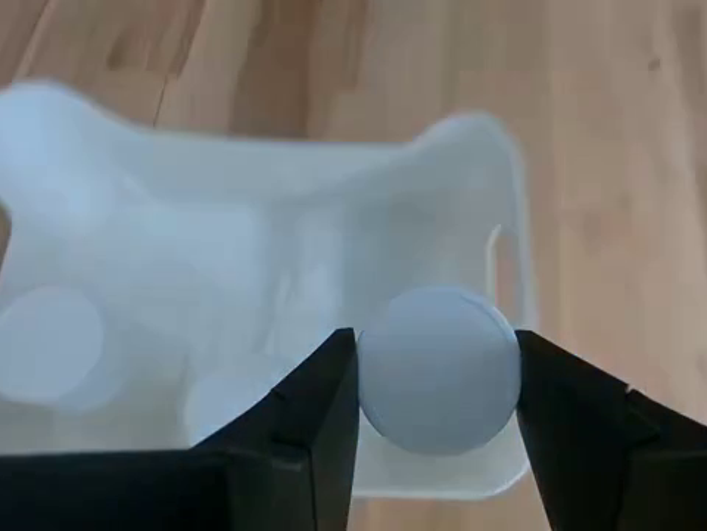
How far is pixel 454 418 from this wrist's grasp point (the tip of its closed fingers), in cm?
1.7

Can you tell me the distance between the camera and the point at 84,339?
16.2 cm

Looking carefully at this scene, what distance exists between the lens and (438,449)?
0.096m

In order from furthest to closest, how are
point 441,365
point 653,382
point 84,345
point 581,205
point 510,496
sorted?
point 581,205 > point 653,382 > point 510,496 > point 84,345 > point 441,365

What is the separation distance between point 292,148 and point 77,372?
11.9 cm

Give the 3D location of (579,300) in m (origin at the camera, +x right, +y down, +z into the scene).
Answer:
(0.121, 0.019, 0.245)

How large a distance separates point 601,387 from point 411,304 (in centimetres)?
4.0

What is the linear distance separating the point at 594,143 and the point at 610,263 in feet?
0.261

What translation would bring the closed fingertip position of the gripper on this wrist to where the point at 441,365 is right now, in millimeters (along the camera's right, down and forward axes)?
(-2, 2, -11)

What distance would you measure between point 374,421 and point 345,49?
0.263 m

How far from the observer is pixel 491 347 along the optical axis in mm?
96

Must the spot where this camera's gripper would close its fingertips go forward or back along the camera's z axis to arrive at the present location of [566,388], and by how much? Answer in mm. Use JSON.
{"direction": "back", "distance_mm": 35}

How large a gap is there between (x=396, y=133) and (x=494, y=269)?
0.325 ft

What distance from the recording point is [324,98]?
0.937 feet

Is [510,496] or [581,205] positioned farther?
[581,205]

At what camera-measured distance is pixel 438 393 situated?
0.316 ft

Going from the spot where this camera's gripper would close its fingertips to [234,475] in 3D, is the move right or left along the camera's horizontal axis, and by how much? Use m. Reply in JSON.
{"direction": "left", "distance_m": 0.030}

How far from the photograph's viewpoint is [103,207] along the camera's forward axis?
0.786 feet

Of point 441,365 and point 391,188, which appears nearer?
point 441,365

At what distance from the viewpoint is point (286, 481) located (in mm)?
52

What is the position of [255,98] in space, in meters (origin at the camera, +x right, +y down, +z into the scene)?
(-0.056, -0.098, 0.284)

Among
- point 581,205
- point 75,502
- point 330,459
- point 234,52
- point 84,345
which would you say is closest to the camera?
point 75,502

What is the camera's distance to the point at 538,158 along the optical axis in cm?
27.7

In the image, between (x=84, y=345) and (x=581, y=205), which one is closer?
(x=84, y=345)

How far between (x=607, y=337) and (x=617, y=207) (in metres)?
0.080

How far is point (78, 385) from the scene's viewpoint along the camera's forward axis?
15.7 cm

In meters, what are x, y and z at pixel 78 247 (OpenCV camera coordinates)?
(-0.131, -0.009, 0.239)
